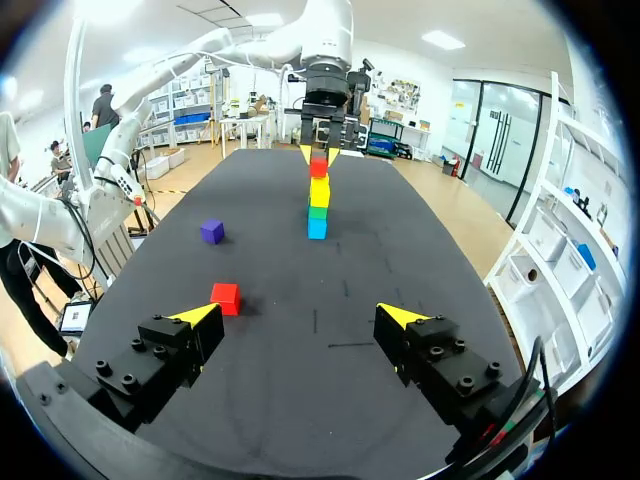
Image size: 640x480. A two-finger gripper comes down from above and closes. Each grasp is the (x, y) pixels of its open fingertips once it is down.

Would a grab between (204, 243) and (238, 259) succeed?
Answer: No

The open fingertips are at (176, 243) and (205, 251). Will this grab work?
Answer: No

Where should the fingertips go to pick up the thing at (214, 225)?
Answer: [[198, 230], [230, 241]]

